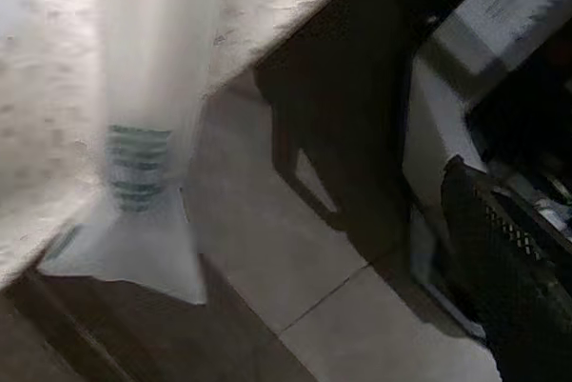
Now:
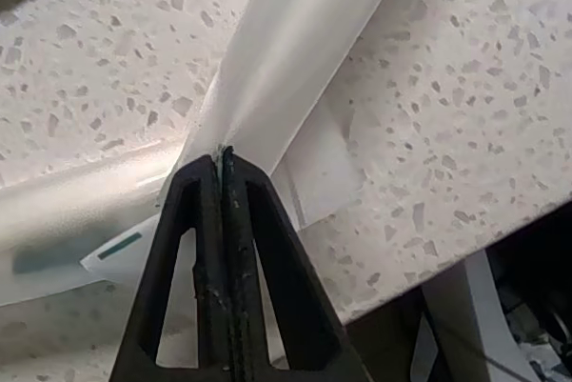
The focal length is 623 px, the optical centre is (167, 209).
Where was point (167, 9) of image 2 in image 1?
out of view
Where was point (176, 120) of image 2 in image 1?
out of view
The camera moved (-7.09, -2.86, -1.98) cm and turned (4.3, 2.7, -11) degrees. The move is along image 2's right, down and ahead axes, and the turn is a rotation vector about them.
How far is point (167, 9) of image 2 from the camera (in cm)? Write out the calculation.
Match in image 1: out of view, so can't triangulate
Depth ≈ 16.7 cm
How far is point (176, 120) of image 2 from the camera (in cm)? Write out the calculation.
Match in image 1: out of view, so can't triangulate
Depth ≈ 17.0 cm
